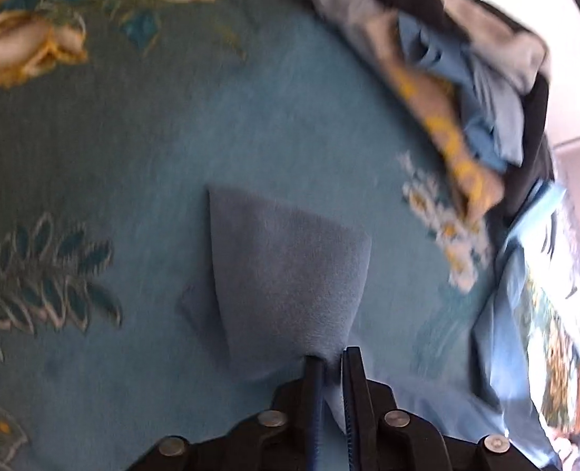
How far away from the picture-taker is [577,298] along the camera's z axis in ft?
2.38

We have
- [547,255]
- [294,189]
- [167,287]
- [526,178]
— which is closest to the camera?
[167,287]

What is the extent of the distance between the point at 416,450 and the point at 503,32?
16.29 inches

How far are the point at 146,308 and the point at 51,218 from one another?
7.7 centimetres

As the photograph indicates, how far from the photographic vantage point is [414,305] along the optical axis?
0.30m

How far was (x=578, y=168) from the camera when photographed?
140.7cm

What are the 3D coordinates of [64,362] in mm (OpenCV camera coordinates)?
(-121, 62, 132)

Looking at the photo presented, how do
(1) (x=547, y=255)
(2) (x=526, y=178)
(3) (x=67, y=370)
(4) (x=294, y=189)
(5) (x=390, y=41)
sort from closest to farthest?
(3) (x=67, y=370), (4) (x=294, y=189), (5) (x=390, y=41), (2) (x=526, y=178), (1) (x=547, y=255)

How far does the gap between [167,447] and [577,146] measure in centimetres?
238.5

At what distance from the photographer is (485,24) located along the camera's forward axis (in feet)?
0.87

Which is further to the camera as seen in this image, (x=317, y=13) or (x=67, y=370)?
(x=317, y=13)

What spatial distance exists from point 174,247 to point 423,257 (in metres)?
0.26

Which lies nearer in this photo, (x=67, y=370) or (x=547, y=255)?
(x=67, y=370)

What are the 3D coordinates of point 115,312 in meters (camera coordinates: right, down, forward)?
(-0.096, 0.039, 0.157)

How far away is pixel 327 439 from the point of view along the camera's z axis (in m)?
0.21

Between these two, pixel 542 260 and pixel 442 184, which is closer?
pixel 442 184

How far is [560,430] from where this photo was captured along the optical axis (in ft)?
2.01

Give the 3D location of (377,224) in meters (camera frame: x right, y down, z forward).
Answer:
(0.082, -0.011, 0.297)

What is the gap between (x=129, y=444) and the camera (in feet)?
0.45

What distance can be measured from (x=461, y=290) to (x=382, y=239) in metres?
0.15

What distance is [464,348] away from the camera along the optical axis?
340mm

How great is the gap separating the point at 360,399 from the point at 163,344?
12.5 centimetres

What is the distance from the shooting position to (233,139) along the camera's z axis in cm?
22.8
